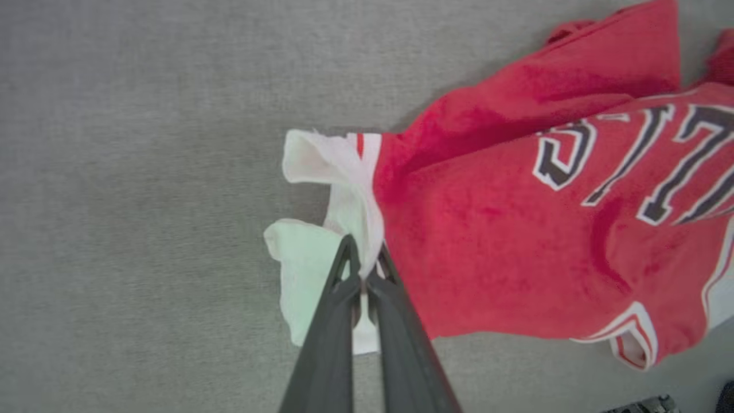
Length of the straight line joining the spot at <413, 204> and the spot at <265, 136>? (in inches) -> Approx. 3.4 in
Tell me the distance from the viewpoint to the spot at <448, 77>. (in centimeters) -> Approx. 15.9 cm
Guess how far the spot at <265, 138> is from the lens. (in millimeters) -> Approx. 150 mm
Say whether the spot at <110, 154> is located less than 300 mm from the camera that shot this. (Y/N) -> Y
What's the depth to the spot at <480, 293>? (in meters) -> Approx. 0.149 m
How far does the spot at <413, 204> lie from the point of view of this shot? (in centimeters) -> Approx. 14.2 cm
